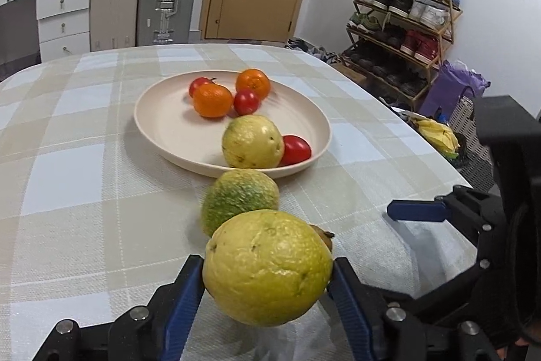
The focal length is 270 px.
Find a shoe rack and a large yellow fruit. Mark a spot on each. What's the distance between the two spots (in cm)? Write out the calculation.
Shoe rack: pixel (400, 32), depth ≈ 132.8 cm
Large yellow fruit: pixel (268, 266), depth ≈ 9.0 cm
Gap across the image ≈ 133.8 cm
Depth gap = 132.8 - 9.0 = 123.8 cm
Straight-line distance = √(gap across the image² + depth gap²) = √(133.8² + 123.8²) = 182.3 cm
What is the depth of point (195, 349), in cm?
12.0
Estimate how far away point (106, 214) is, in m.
0.17
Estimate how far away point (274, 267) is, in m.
0.09
